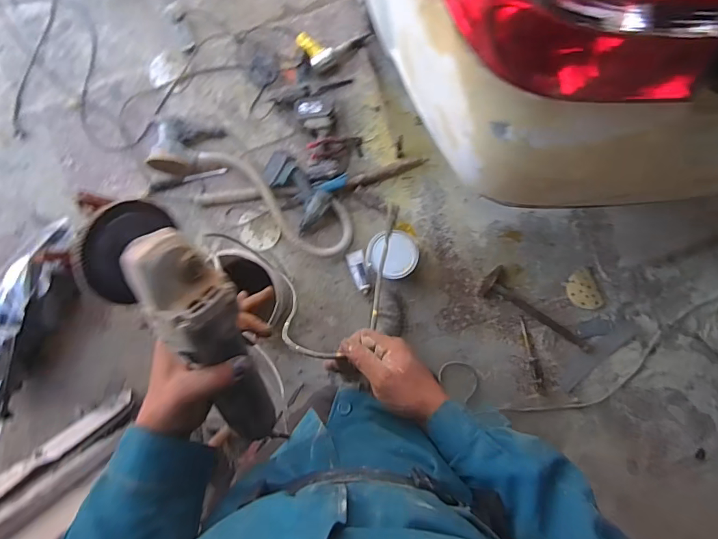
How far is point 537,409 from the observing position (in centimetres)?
144.7

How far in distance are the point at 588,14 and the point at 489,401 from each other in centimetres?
120.7

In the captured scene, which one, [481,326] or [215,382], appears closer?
[215,382]

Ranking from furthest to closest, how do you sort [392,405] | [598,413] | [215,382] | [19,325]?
[598,413]
[19,325]
[392,405]
[215,382]

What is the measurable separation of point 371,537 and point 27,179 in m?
1.774

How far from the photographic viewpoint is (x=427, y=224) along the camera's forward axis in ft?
4.752

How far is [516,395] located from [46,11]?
210.5 centimetres

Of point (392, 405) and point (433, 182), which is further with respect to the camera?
point (433, 182)

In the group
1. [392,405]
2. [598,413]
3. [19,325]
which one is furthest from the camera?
[598,413]

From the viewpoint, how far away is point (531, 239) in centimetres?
143.7

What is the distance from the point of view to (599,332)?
1421mm

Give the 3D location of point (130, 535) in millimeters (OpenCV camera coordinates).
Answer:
(-204, 237, 385)

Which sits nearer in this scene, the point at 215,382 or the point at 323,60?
the point at 215,382

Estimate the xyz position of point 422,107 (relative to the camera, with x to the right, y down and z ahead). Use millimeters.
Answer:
(151, -387, 1033)

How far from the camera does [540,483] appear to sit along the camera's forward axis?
1.402ft

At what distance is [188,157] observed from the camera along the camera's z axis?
1426mm

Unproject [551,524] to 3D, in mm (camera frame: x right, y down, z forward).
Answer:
(186, 246, 417)

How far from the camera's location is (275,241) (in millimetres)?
1471

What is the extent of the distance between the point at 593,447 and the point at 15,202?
2.166 metres

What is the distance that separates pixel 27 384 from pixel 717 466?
7.573ft

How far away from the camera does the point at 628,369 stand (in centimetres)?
143.3

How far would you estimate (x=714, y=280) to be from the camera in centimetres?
142.6

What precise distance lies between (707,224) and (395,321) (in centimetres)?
107.0
